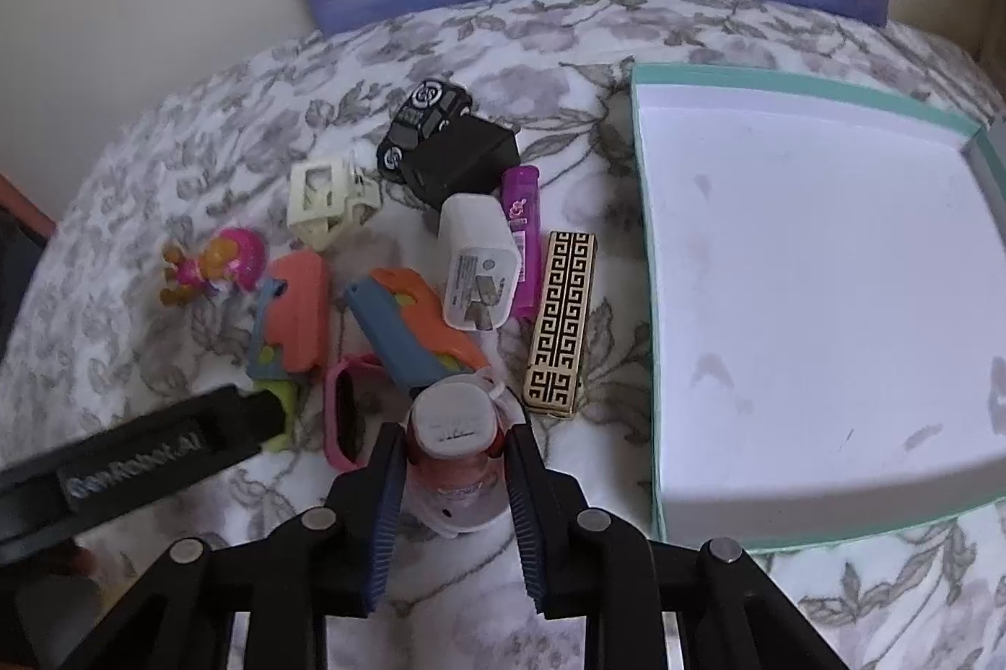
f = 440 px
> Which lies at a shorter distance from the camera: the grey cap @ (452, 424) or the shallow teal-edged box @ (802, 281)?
The grey cap
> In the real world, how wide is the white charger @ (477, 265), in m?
~0.028 m
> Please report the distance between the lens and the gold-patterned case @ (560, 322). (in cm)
~17.5 cm
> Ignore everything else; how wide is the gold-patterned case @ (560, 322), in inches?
~0.8 in
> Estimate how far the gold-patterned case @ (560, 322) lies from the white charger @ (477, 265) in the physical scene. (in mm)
~41 mm
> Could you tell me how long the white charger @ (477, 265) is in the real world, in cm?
~5.8 cm
